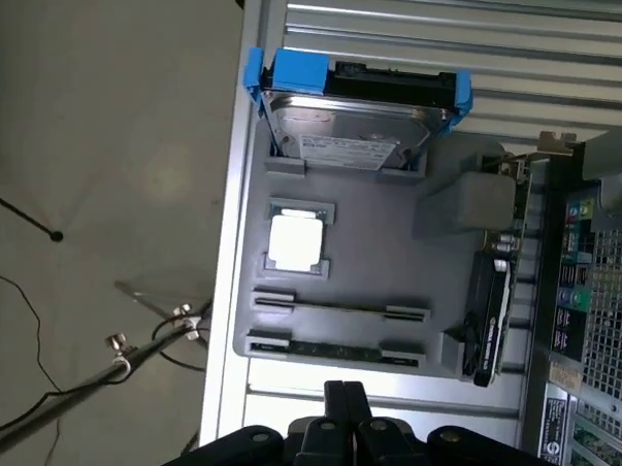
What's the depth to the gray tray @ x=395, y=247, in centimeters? 34.8 cm
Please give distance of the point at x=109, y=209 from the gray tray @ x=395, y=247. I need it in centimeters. 110.2 cm
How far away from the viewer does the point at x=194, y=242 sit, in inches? 47.4 in
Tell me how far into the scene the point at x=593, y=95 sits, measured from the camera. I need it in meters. 0.358 m
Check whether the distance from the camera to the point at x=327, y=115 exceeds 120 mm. yes
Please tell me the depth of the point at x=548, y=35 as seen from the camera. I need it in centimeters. 36.2 cm
